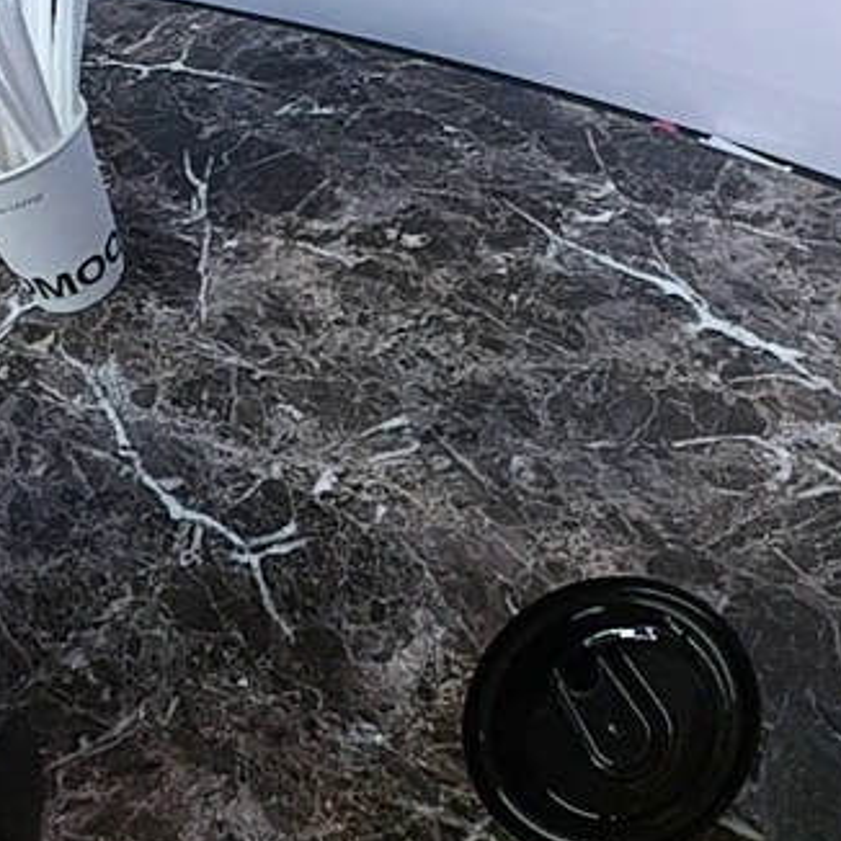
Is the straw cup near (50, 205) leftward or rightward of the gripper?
Left.

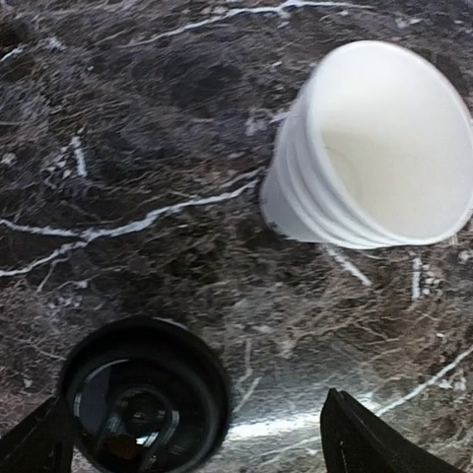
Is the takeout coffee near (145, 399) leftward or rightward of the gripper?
Left.

